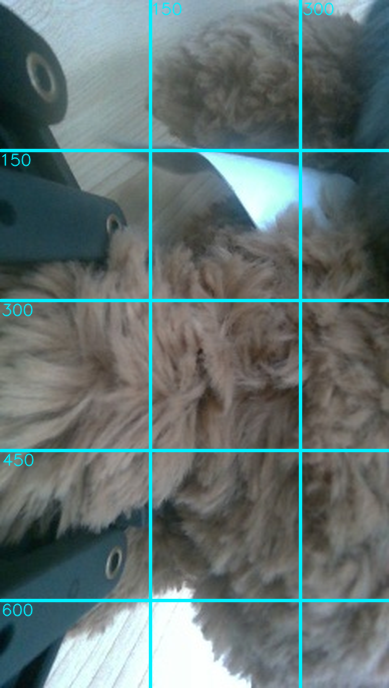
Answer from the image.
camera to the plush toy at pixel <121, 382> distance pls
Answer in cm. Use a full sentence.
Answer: The plush toy at pixel <121, 382> is at a depth of 6.4 cm.
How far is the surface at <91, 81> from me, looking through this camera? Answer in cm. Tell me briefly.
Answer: The surface at <91, 81> is at a depth of 13.8 cm.
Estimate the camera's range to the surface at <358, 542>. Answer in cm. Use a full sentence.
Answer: Looking through the camera, the surface at <358, 542> is about 6.6 cm away.
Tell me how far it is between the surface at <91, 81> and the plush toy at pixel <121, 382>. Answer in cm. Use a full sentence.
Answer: The vector from the surface at <91, 81> to the plush toy at pixel <121, 382> has a length of 13.5 cm.
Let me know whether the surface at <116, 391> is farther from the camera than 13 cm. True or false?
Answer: false
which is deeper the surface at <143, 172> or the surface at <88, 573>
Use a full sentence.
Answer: As for the surface at <143, 172> and the surface at <88, 573>, the farther away is the surface at <143, 172>.
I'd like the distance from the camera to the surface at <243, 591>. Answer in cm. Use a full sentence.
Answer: From the viewpoint of this photo, the surface at <243, 591> is 7.3 cm away.
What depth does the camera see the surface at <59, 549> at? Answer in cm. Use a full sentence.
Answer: Relative to the camera, the surface at <59, 549> sits at a depth of 6.1 cm.
